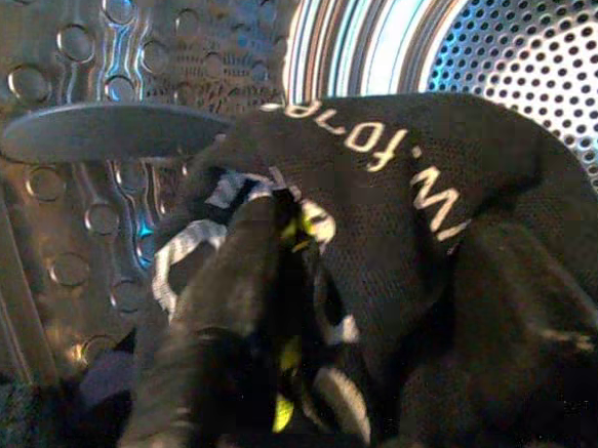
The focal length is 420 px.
The black garment near (424,231) sits eight centimetres from the camera.
Weighing the spot at (336,256) against the spot at (95,70) for camera distance, the nearer is the spot at (336,256).
By my estimate, the spot at (585,51) is thirty-seven centimetres from the camera.
The camera is separated from the spot at (326,273) by eight centimetres.
The depth at the spot at (496,53) is forty-one centimetres.
In camera coordinates, the spot at (290,135) has a depth of nine centimetres.
